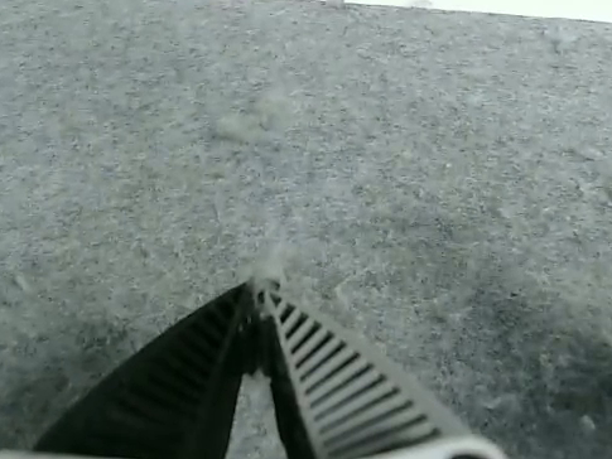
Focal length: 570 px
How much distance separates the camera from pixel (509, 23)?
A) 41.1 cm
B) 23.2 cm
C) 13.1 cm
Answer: A)
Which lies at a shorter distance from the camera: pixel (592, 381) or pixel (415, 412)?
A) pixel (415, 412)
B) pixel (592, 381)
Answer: A)
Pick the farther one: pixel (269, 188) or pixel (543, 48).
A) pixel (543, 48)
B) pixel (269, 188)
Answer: A)
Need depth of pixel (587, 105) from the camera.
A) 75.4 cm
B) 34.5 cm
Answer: B)
